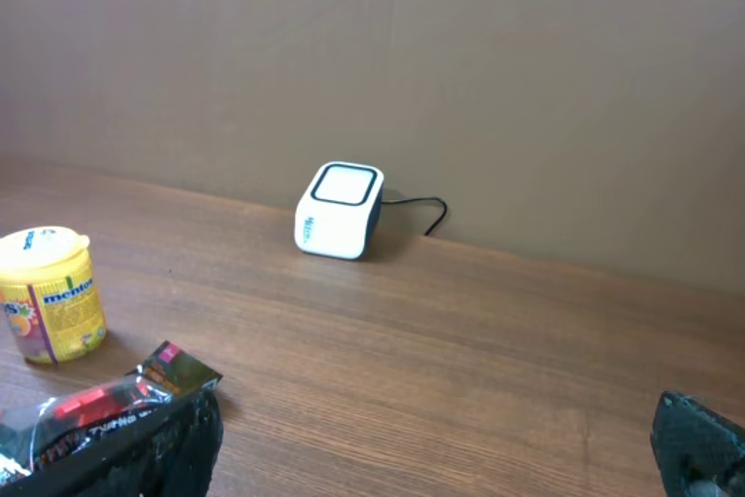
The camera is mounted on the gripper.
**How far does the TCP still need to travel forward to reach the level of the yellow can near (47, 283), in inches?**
8.0 inches.

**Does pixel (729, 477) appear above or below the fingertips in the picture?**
Below.

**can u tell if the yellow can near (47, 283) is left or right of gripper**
Left.

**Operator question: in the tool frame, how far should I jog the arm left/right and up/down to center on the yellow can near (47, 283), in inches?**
Left: 11.0 inches, down: 3.3 inches.

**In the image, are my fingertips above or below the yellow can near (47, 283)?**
Below.

